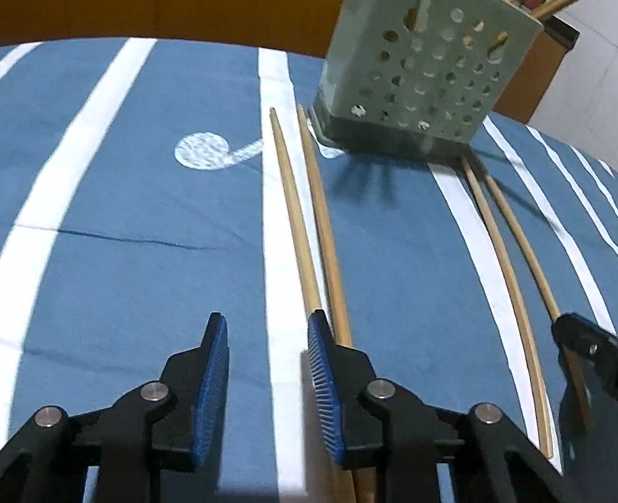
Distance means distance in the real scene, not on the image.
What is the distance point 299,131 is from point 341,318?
14.8cm

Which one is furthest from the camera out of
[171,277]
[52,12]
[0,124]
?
[52,12]

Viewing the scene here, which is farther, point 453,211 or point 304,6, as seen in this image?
point 304,6

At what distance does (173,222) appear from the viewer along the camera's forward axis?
6.75 inches

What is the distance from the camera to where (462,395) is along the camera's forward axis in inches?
6.17

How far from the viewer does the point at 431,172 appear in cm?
26.8

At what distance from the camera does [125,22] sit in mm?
1053

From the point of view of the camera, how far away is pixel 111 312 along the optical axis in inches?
5.27

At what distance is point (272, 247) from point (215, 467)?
10.8 centimetres

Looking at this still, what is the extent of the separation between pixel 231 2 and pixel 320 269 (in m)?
1.337

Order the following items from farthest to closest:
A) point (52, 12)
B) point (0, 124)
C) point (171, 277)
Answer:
point (52, 12)
point (0, 124)
point (171, 277)

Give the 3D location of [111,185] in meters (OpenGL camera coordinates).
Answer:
(-0.108, 0.036, -0.173)

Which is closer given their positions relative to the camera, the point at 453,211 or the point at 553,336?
the point at 553,336

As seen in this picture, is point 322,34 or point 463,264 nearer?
point 463,264

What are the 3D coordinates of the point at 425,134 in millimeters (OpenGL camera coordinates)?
(91, 88, -255)

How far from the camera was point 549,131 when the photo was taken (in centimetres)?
156.7

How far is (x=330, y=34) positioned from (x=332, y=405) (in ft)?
4.888

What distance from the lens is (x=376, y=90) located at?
0.219m

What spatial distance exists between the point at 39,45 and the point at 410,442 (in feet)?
1.405

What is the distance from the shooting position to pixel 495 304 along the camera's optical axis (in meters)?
0.200

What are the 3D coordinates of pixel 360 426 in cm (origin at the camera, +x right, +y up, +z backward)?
(1.2, -4.0, -7.5)

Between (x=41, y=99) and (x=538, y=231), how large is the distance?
425 mm

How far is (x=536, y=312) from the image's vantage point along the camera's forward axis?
0.207 metres
